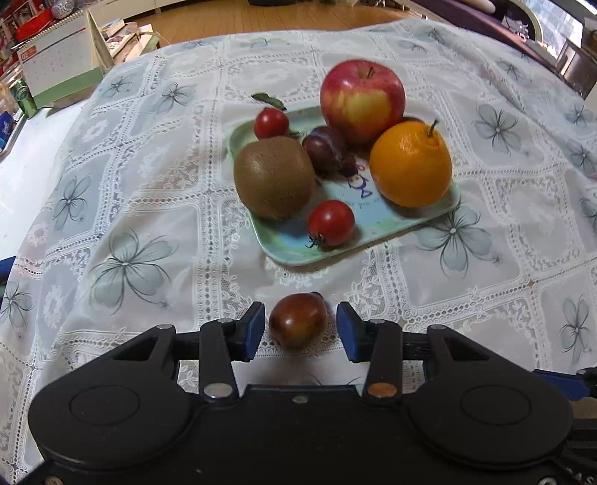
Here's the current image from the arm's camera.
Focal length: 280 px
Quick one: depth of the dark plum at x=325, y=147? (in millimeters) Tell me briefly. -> 215 mm from the camera.
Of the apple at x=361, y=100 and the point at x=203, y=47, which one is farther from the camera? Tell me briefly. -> The point at x=203, y=47 is further away.
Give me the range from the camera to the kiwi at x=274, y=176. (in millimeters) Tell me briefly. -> I'd estimate 184 mm.
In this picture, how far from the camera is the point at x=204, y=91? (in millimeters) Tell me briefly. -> It's roughly 297 mm from the lens.
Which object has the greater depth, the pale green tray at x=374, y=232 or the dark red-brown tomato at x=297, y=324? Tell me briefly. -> The pale green tray is the more distant one.
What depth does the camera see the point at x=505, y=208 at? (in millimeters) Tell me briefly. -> Estimated at 224 mm.
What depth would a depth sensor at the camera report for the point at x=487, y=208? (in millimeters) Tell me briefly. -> It's about 224 mm away.
